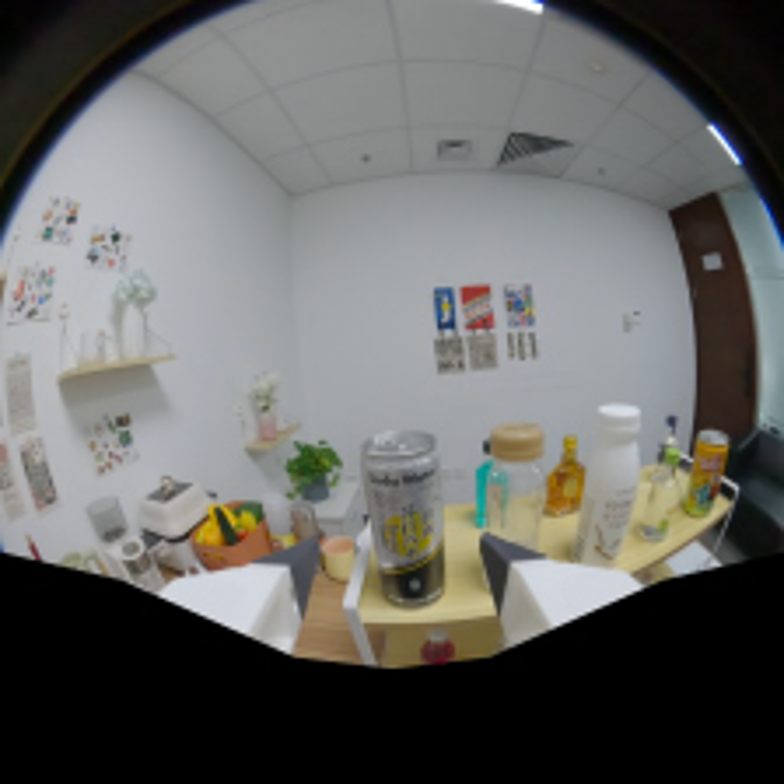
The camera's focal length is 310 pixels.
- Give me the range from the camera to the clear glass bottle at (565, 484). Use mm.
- Roughly 298 millimetres
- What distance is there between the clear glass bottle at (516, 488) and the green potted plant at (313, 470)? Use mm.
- Roughly 1310 millimetres
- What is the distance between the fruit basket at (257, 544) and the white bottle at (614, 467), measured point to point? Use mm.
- Roughly 748 millimetres
